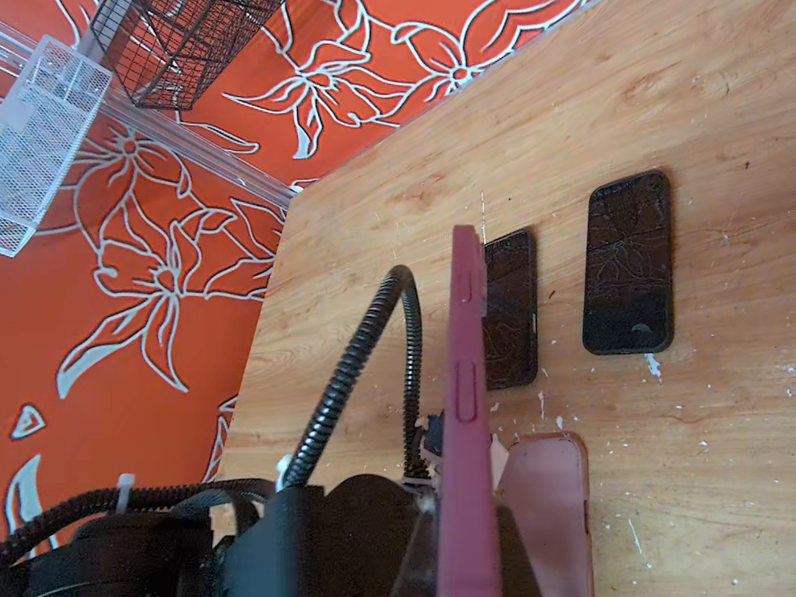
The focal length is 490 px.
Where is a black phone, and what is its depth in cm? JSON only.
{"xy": [628, 292], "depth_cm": 39.8}
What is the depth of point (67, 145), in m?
0.69
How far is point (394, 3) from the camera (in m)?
0.65
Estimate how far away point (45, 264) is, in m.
0.73
